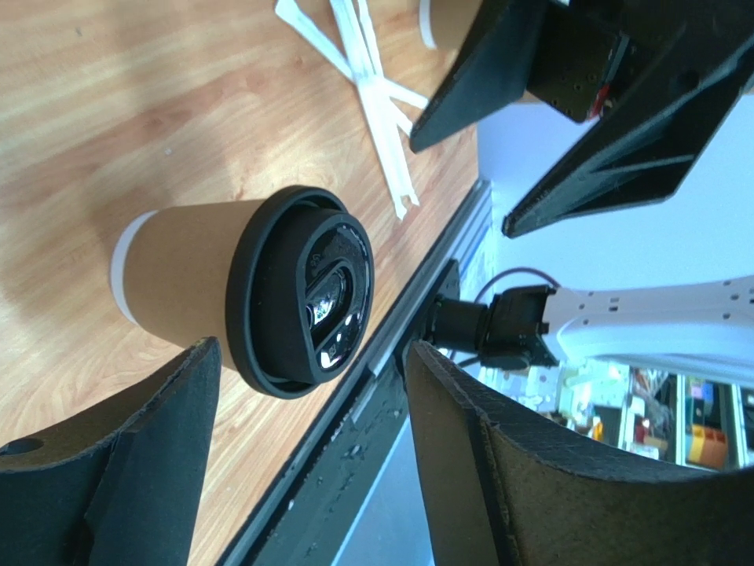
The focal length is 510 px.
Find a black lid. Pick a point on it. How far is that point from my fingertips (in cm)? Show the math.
Where the fingertips would meet: at (313, 353), depth ≈ 14.9 cm
Black lid: at (303, 266), depth ≈ 18.6 cm
Forward = object depth - fingertip depth = 18.6 - 14.9 = 3.7 cm
Right of the fingertips ≈ -0.4 cm
Down from the fingertips ≈ -2.7 cm
Straight-line distance = √(forward² + right² + down²) = √(3.7² + (-0.4)² + (-2.7)²) = 4.6 cm
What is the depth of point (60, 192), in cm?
21.1
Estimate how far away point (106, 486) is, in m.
0.068
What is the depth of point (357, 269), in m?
0.222
